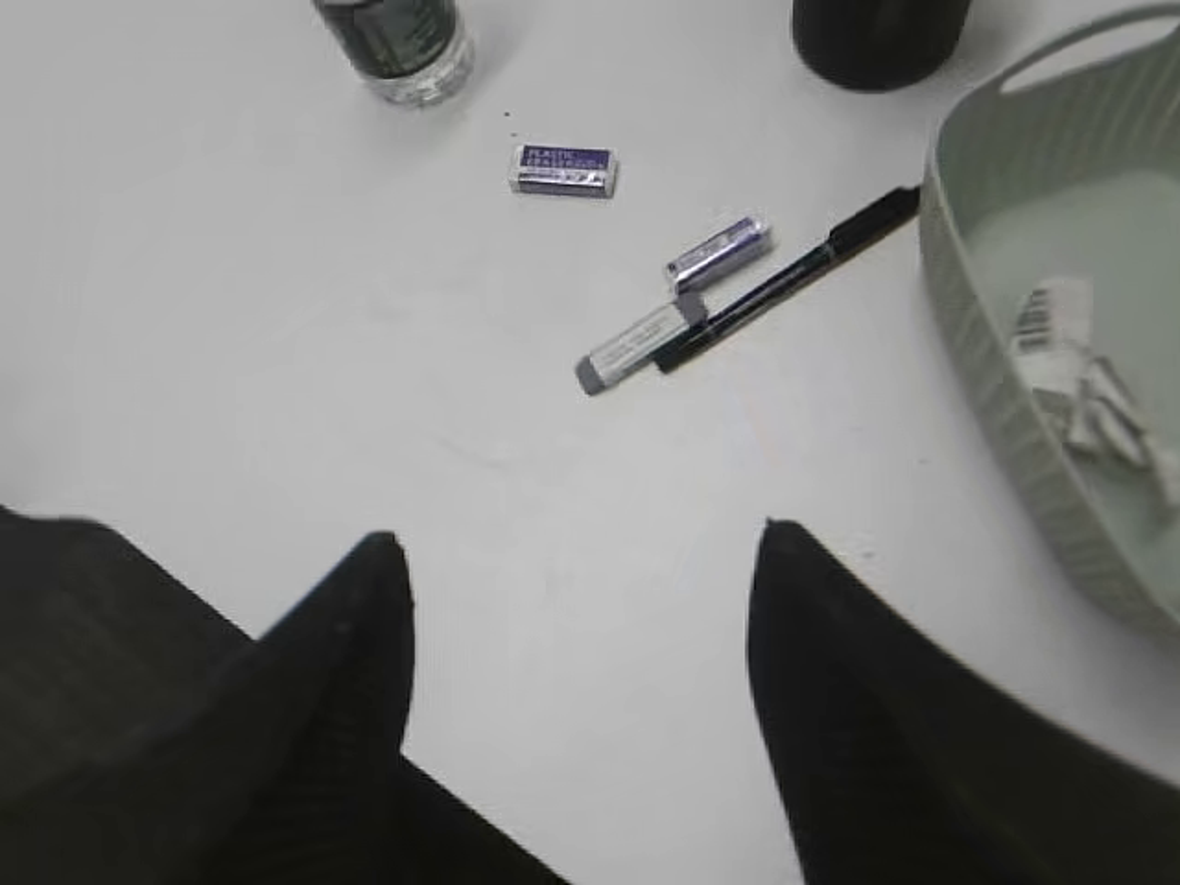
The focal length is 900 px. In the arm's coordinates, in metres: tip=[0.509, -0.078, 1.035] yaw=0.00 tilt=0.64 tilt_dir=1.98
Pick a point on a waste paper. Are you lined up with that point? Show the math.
Waste paper: pixel (1090, 378)
Where the gripper would land if lowered straight down: (757, 566)
Error right in the picture ≈ 0.125 m
Error up in the picture ≈ 0.068 m
Picture right, in the arm's axes = (cos(yaw), sin(yaw)) = (cos(0.00), sin(0.00)) = (1.000, 0.000)
Picture up, in the arm's axes = (-sin(yaw), cos(yaw)) = (0.000, 1.000)
Move = error right × picture right + error up × picture up = 0.125 × (1.000, 0.000) + 0.068 × (0.000, 1.000) = (0.125, 0.068) m
New position = tip + move = (0.509, -0.078) + (0.125, 0.068) = (0.634, -0.010) m
Distance to move = √(0.125² + 0.068²) = 0.142 m
Lined up (within 0.02 m)? 0.142 ≥ 0.02, so no
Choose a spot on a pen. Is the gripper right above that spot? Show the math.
Pen: pixel (791, 277)
Where the gripper would land if lowered straight down: (757, 566)
Error right in the picture ≈ 0.019 m
Error up in the picture ≈ 0.121 m
Picture right, in the arm's axes = (cos(yaw), sin(yaw)) = (cos(0.00), sin(0.00)) = (1.000, 0.000)
Picture up, in the arm's axes = (-sin(yaw), cos(yaw)) = (0.000, 1.000)
Move = error right × picture right + error up × picture up = 0.019 × (1.000, 0.000) + 0.121 × (0.000, 1.000) = (0.019, 0.121) m
New position = tip + move = (0.509, -0.078) + (0.019, 0.121) = (0.528, 0.043) m
Distance to move = √(0.019² + 0.121²) = 0.122 m
Lined up (within 0.02 m)? 0.122 ≥ 0.02, so no
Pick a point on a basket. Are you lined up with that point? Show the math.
Basket: pixel (1033, 445)
Where the gripper would land if lowered straight down: (757, 566)
Error right in the picture ≈ 0.095 m
Error up in the picture ≈ 0.040 m
Picture right, in the arm's axes = (cos(yaw), sin(yaw)) = (cos(0.00), sin(0.00)) = (1.000, 0.000)
Picture up, in the arm's axes = (-sin(yaw), cos(yaw)) = (0.000, 1.000)
Move = error right × picture right + error up × picture up = 0.095 × (1.000, 0.000) + 0.040 × (0.000, 1.000) = (0.095, 0.040) m
New position = tip + move = (0.509, -0.078) + (0.095, 0.040) = (0.604, -0.038) m
Distance to move = √(0.095² + 0.040²) = 0.103 m
Lined up (within 0.02 m)? 0.103 ≥ 0.02, so no
